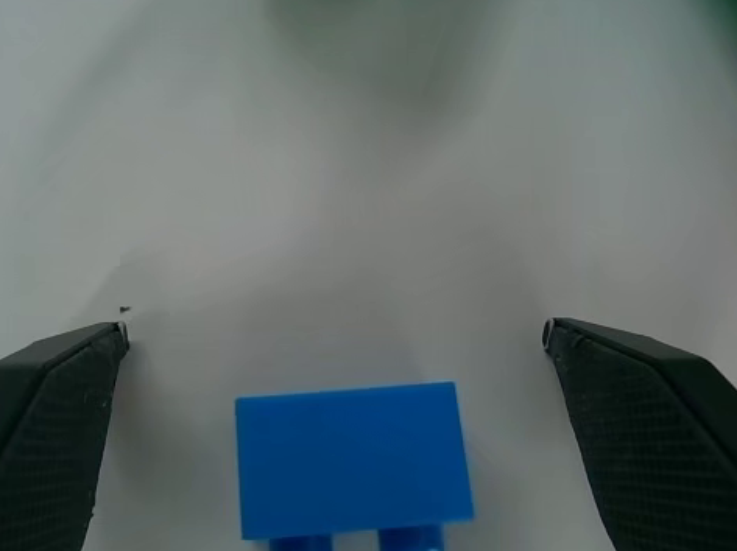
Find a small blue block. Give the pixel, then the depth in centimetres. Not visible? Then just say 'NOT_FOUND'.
<351, 461>, 7.8 centimeters

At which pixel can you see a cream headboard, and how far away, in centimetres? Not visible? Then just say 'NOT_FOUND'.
NOT_FOUND

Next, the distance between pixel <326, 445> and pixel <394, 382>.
2.4 centimeters.

